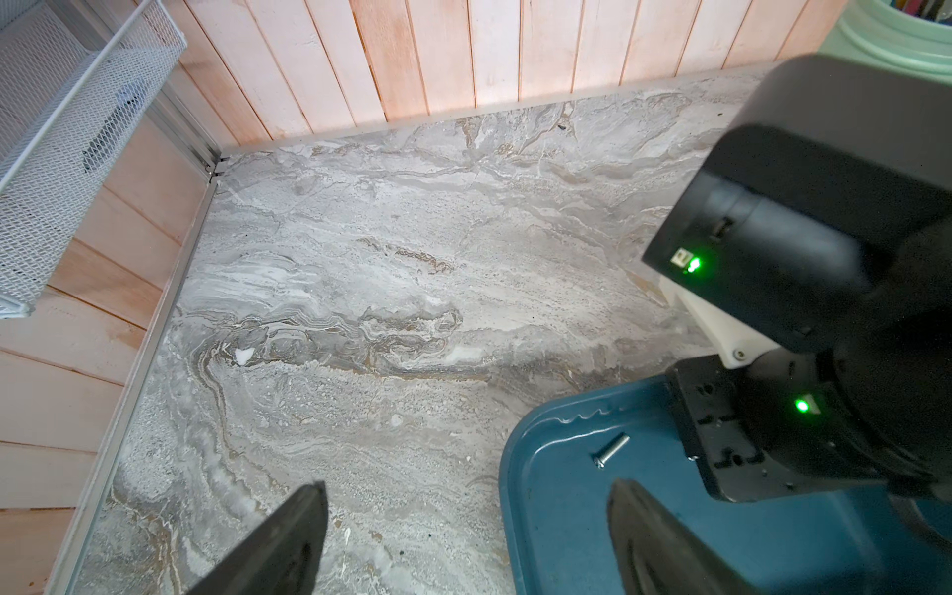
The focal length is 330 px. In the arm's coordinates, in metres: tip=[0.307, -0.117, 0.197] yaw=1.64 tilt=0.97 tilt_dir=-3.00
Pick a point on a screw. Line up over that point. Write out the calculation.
Screw: at (606, 453)
Spot straight below the gripper: (494, 495)
Offset right in the picture ≈ 0.087 m
Offset up in the picture ≈ 0.027 m
Picture right, in the arm's axes = (cos(yaw), sin(yaw)) = (cos(1.64), sin(1.64)) = (-0.069, 0.998)
Picture up, in the arm's axes = (-sin(yaw), cos(yaw)) = (-0.998, -0.069)
Move = offset right * picture right + offset up * picture up = 0.087 * (-0.069, 0.998) + 0.027 * (-0.998, -0.069) = (-0.033, 0.085) m
Goal = tip + move = (0.307, -0.117) + (-0.033, 0.085) = (0.274, -0.032) m
Distance to move = sqrt((-0.033)^2 + 0.085^2) = 0.091 m
Lined up before moving (within 0.02 m)? 0.091 >= 0.02, so no
